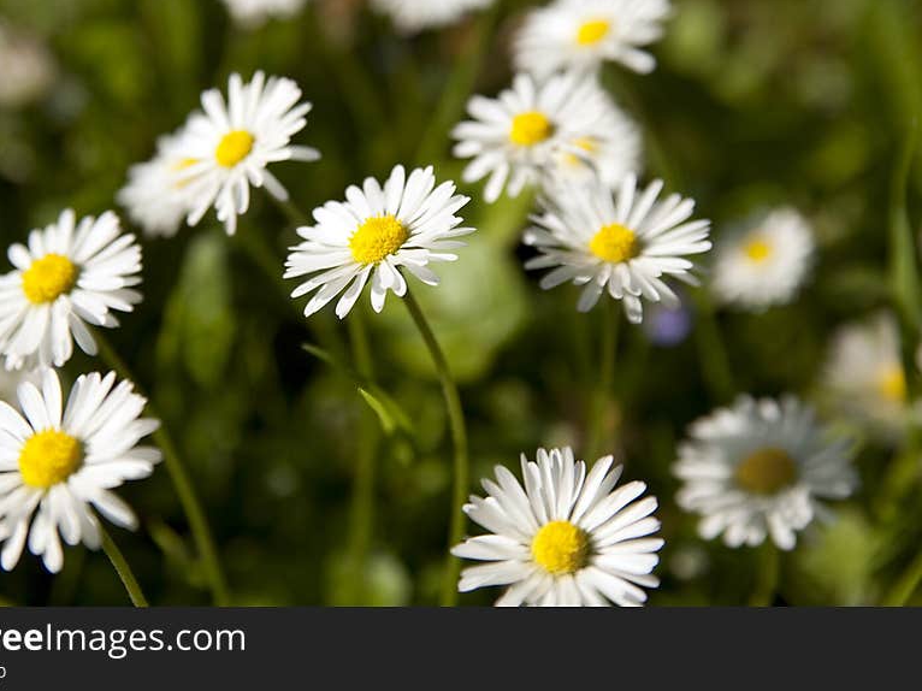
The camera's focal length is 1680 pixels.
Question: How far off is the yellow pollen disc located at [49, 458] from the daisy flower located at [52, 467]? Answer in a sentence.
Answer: As the crow flies, the daisy flower located at [52, 467] to the yellow pollen disc located at [49, 458] is 0.1 cm.

